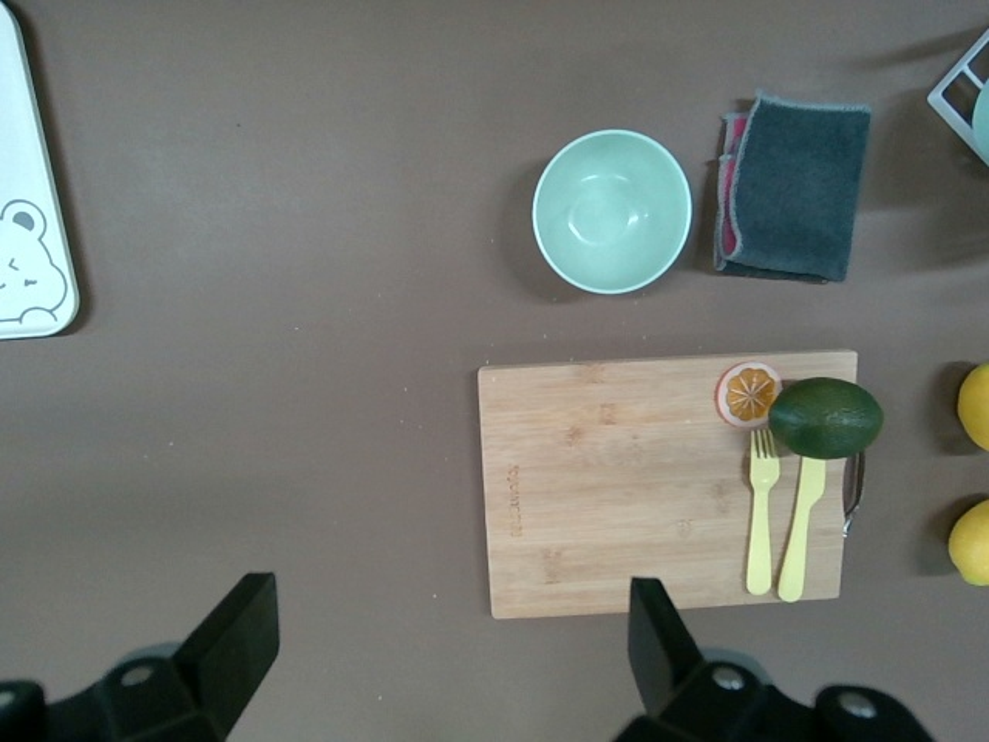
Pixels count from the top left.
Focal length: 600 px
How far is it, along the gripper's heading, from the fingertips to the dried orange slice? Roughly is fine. 14 in
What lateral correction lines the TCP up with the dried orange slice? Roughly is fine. right by 9 in
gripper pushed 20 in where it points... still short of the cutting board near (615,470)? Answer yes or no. no
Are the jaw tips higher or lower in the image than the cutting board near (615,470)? lower
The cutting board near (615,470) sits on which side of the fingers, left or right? right
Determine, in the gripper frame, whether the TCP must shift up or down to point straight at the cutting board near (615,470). down
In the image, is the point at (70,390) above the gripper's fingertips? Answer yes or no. yes
